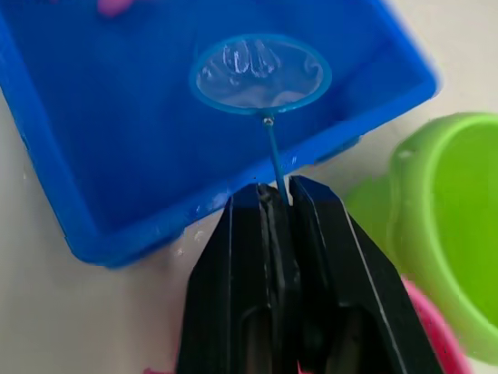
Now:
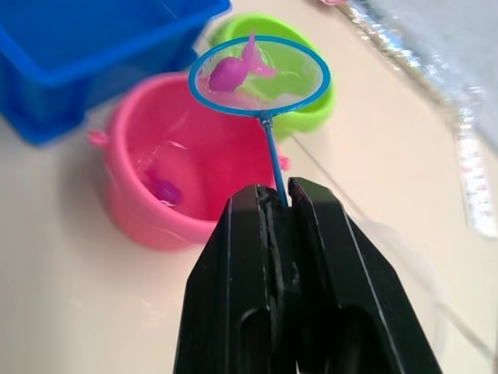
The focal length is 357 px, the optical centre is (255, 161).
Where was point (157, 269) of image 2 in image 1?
out of view
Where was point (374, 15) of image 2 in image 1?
out of view
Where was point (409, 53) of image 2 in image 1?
out of view
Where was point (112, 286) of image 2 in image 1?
out of view
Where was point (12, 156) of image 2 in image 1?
[3, 208]
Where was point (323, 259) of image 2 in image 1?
on the gripper
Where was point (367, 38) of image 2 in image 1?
out of view
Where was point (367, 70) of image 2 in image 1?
out of view
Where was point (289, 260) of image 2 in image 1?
on the gripper
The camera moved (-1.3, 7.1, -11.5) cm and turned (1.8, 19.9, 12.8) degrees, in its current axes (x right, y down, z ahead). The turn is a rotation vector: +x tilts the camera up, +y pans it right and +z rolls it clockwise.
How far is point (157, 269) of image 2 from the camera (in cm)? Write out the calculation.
Match in image 1: out of view, so can't triangulate
Depth ~ 25.8 cm
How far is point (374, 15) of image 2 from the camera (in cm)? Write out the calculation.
Match in image 1: out of view, so can't triangulate
Depth ~ 61.3 cm
